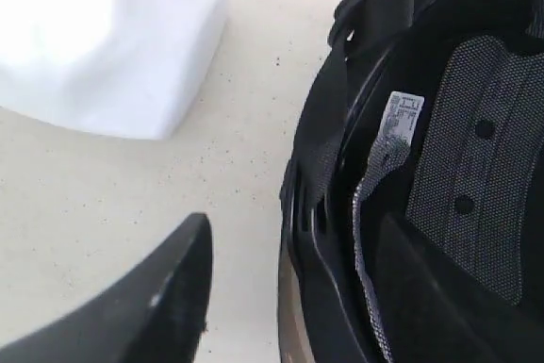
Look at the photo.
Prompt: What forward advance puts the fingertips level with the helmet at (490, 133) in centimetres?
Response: Around 18.2 cm

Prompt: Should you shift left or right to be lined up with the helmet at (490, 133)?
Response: Right

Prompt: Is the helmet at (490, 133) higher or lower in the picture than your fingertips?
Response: Higher

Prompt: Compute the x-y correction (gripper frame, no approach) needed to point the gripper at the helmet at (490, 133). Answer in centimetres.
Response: Right: 12.7 cm, down: 4.2 cm

